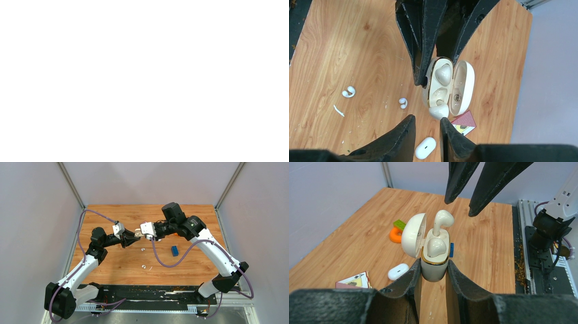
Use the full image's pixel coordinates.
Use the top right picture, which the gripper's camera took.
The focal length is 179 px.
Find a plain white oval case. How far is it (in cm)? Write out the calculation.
Location: (425, 148)
Edge pixels: (416, 157), (434, 139)
Size in pixels = sqrt((434 - 416)^2 + (157 - 139)^2) = 25 px
Real size: about 6.9 cm
Depth = focal length * real size / size in pixels = 179 * 6.9 / 25 = 49.4 cm
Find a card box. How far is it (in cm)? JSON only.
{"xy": [463, 122], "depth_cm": 54.7}
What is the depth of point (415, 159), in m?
0.493
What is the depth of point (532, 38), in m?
0.726
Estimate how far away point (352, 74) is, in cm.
41.4
